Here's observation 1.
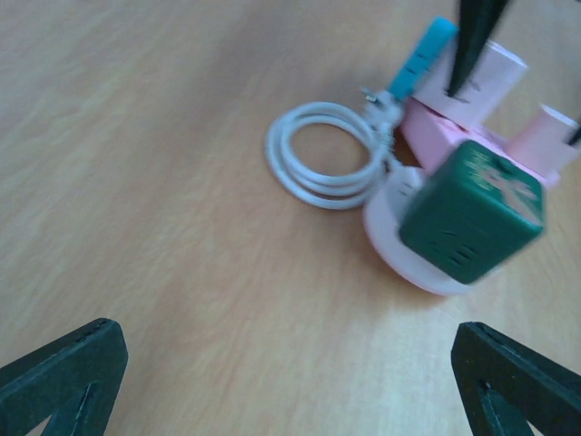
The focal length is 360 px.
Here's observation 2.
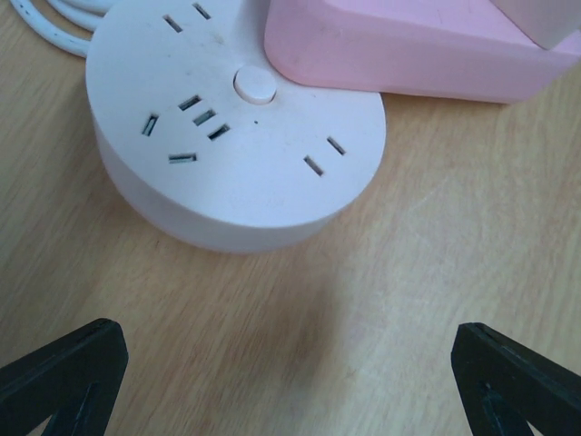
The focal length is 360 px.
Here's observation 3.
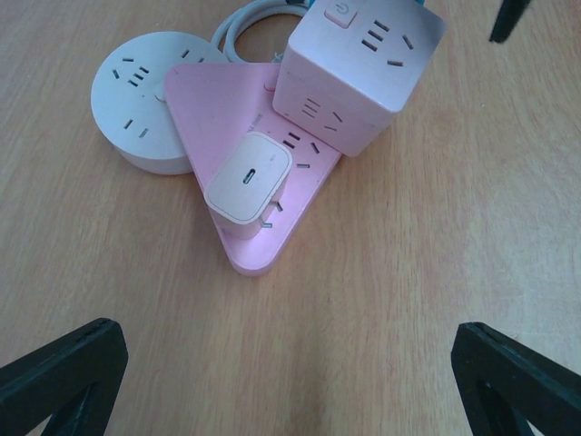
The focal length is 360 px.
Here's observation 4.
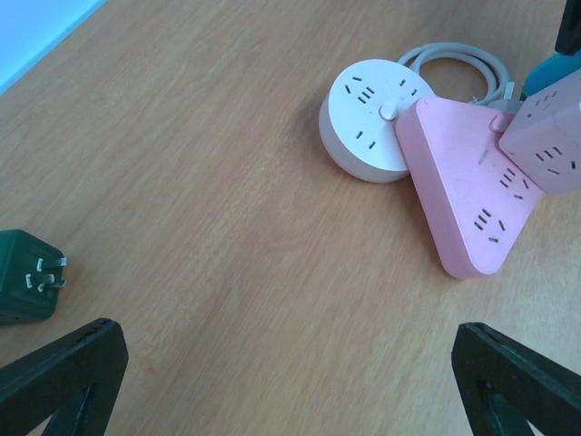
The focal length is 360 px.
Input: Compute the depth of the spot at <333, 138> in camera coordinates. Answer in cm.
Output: Around 28.0 centimeters.
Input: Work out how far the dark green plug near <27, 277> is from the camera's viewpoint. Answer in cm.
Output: Around 25.0 centimeters.
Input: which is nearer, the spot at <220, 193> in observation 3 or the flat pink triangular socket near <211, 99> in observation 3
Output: The spot at <220, 193> in observation 3.
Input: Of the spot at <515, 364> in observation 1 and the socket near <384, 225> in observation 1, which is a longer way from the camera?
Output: The socket near <384, 225> in observation 1.
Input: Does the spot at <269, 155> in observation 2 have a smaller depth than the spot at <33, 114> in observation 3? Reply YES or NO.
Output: YES.
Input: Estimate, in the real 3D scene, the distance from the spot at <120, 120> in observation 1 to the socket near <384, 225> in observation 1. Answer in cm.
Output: Around 22.9 centimeters.
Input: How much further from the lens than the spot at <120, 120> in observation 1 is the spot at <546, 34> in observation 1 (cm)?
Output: Around 19.7 centimeters.
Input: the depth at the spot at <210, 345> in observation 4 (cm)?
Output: Around 25.7 centimeters.
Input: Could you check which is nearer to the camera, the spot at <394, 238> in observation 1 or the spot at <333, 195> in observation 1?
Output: The spot at <394, 238> in observation 1.
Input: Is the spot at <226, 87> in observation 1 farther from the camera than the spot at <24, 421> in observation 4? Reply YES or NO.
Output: YES.
